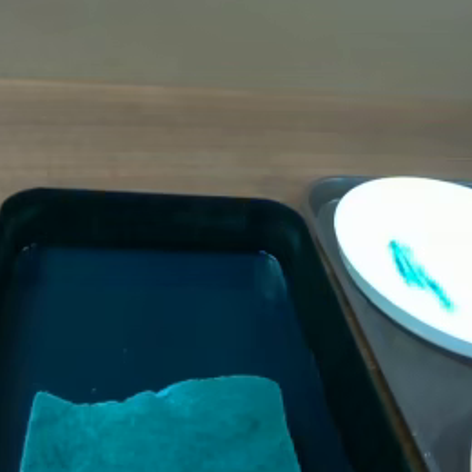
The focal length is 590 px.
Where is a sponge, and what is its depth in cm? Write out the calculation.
Position in the image: (158, 431)
Opposite edges: (28, 426), (285, 426)
Span in pixels = 285 - 28 = 257 px
True span ≈ 10.8 cm
Depth = focal length · true span / span in pixels = 590 · 10.8 / 257 = 24.8 cm
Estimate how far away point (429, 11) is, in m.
0.653
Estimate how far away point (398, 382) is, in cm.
32.5
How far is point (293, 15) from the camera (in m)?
0.622
